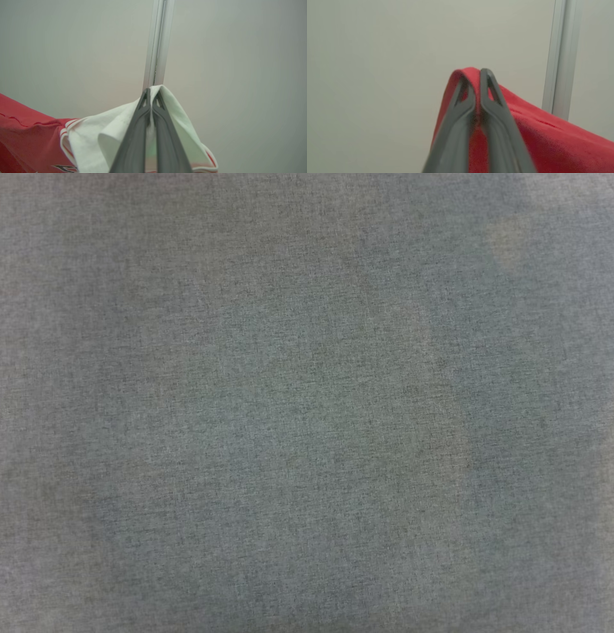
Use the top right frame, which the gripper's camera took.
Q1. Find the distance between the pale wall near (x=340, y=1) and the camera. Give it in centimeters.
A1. 37.9

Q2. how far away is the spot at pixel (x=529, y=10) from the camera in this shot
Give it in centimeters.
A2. 42.7

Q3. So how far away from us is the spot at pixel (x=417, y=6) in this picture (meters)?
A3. 0.398

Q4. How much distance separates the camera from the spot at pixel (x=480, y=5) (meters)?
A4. 0.413

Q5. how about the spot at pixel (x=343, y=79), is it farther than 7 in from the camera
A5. Yep.

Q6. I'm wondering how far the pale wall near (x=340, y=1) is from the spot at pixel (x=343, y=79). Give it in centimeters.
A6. 14.4

